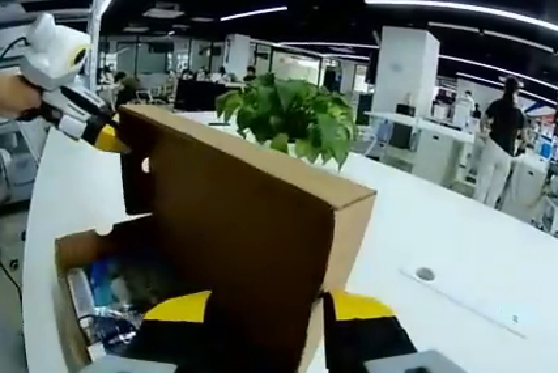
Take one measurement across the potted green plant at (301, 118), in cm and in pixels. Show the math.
Physical size ≈ 36.3 cm
Opposite edges: (225, 93), (355, 137)
Size in pixels = √((355 - 225)² + (137 - 93)²) = 137 px
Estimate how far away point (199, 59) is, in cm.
589.3
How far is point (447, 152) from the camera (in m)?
2.533
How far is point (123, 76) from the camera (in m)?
4.849
